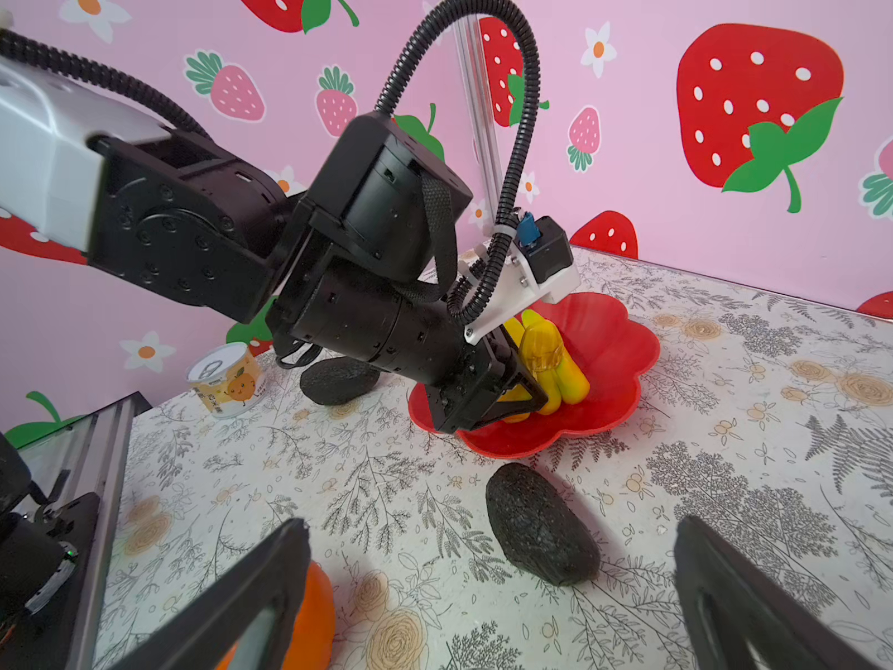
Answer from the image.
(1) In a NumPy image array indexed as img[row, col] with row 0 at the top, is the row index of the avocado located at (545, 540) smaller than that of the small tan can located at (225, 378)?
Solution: No.
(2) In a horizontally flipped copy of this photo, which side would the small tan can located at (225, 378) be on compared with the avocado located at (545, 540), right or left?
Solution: Right.
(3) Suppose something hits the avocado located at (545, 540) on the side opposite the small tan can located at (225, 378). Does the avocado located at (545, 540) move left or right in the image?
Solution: Left.
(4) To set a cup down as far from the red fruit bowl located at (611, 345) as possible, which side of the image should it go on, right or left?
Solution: Left.
